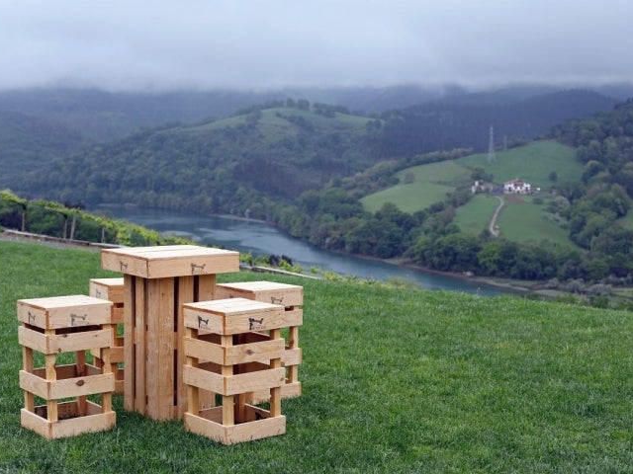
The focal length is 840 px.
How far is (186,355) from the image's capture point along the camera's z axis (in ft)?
24.2

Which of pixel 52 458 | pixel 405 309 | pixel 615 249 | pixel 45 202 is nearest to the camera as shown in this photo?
pixel 52 458

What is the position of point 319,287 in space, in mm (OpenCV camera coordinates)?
(62, 913, 15071)

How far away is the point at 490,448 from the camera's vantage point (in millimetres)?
7128

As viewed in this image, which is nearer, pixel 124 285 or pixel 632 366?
pixel 124 285

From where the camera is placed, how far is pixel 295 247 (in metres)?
74.2

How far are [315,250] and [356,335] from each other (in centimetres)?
6560

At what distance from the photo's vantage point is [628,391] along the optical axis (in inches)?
349

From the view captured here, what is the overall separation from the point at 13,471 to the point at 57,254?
12181 mm

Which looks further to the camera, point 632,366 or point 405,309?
point 405,309

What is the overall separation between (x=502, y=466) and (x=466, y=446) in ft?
1.60

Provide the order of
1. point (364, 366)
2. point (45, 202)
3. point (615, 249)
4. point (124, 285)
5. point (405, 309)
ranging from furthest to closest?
1. point (615, 249)
2. point (45, 202)
3. point (405, 309)
4. point (364, 366)
5. point (124, 285)

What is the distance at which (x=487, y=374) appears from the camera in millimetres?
9447

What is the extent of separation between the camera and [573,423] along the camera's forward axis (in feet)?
25.9

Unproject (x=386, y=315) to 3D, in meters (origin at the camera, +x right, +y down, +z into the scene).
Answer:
(1.05, 1.18, 12.62)

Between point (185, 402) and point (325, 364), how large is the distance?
2.39 meters

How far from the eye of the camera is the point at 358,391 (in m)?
8.75

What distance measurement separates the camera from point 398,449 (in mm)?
7121

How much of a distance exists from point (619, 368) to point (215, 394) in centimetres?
475

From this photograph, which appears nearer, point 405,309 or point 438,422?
point 438,422

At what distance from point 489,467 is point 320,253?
67.8 meters

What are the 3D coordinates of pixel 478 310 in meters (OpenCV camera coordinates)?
(2.51, 1.14, 13.03)

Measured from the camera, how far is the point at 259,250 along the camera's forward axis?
58770 millimetres
